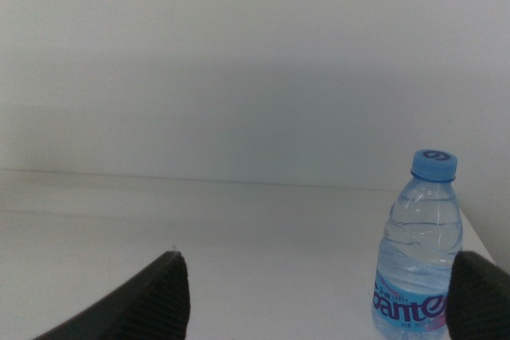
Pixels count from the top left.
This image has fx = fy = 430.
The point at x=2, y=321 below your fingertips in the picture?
Yes.
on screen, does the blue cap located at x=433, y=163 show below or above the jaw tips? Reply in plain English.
In the image, the blue cap located at x=433, y=163 is above the jaw tips.
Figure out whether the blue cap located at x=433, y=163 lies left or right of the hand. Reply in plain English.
Relative to the gripper, the blue cap located at x=433, y=163 is on the right.
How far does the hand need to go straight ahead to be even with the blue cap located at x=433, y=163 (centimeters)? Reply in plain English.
In the gripper's forward direction, the gap from the tips to the blue cap located at x=433, y=163 measures 19.1 cm.
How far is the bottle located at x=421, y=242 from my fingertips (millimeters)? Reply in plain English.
The straight-line distance between the gripper tips and the bottle located at x=421, y=242 is 225 mm.
